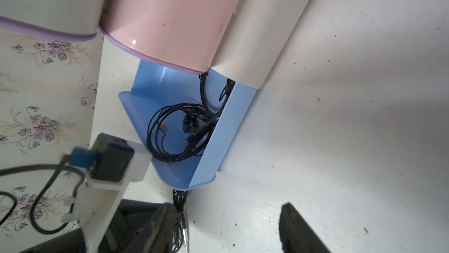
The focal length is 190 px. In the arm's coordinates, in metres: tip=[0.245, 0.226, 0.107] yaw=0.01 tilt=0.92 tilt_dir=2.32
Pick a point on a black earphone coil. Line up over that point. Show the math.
Black earphone coil: pixel (189, 124)
Where the gripper would land: (300, 181)
Error right in the picture ≈ -0.142 m
Error up in the picture ≈ 0.052 m
Picture right, in the arm's axes = (cos(yaw), sin(yaw)) = (cos(0.01), sin(0.01)) = (1.000, 0.010)
Picture up, in the arm's axes = (-sin(yaw), cos(yaw)) = (-0.010, 1.000)
Move = error right × picture right + error up × picture up = -0.142 × (1.000, 0.010) + 0.052 × (-0.010, 1.000) = (-0.143, 0.051) m
Target = tip + move = (0.245, 0.226) + (-0.143, 0.051) = (0.102, 0.277) m
Length of the move = √((-0.143)² + 0.051²) = 0.152 m
Lined up already (within 0.02 m)? 0.152 ≥ 0.02, so no
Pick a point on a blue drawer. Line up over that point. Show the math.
Blue drawer: pixel (226, 136)
Where the gripper would land: (300, 181)
Error right in the picture ≈ -0.062 m
Error up in the picture ≈ 0.037 m
Picture right, in the arm's axes = (cos(yaw), sin(yaw)) = (cos(0.01), sin(0.01)) = (1.000, 0.010)
Picture up, in the arm's axes = (-sin(yaw), cos(yaw)) = (-0.010, 1.000)
Move = error right × picture right + error up × picture up = -0.062 × (1.000, 0.010) + 0.037 × (-0.010, 1.000) = (-0.062, 0.036) m
Target = tip + move = (0.245, 0.226) + (-0.062, 0.036) = (0.183, 0.262) m
Length of the move = √((-0.062)² + 0.036²) = 0.072 m
Lined up already (within 0.02 m)? 0.072 ≥ 0.02, so no
